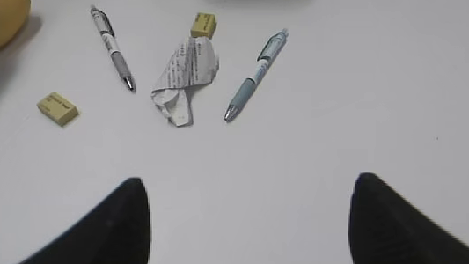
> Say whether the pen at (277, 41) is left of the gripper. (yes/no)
no
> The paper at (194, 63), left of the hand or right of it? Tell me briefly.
The paper lies to the gripper's left.
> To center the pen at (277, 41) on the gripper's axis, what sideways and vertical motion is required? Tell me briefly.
Move 3.4 cm to the right and 4.7 cm down.
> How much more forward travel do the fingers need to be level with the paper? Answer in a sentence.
For the fingertips to be even with the paper, the arm must advance 31.5 cm.
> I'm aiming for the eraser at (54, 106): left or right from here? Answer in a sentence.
Horizontally, the eraser at (54, 106) is offset from the gripper to the left.
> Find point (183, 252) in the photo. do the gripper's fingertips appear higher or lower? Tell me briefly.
The gripper's fingertips are higher in the photo.
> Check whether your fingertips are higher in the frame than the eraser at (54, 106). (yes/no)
No.
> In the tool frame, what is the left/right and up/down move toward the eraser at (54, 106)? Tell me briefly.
Move 18.1 cm to the left and 8.6 cm down.
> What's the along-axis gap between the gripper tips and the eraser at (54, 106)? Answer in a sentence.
The axial distance from the jaws to the eraser at (54, 106) is 28.3 cm.
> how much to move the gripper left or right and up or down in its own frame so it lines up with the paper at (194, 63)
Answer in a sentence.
It's 5.3 cm to the left and 5.5 cm down in the gripper's frame.
